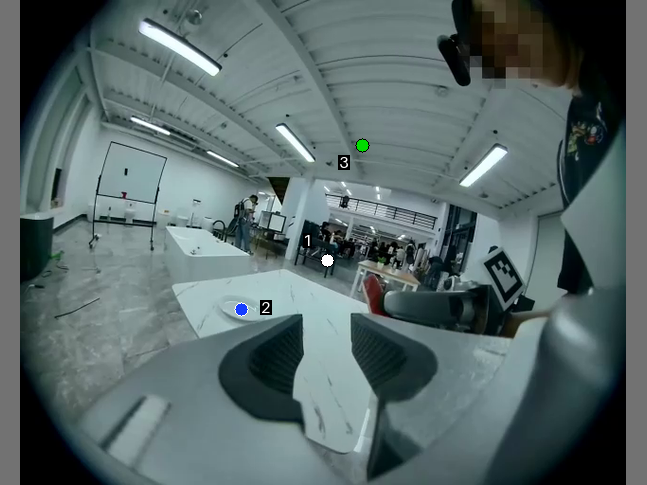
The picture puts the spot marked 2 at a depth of forty-three centimetres.
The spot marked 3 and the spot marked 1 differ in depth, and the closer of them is the spot marked 3.
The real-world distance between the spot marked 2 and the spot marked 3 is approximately three hundred eleven centimetres.
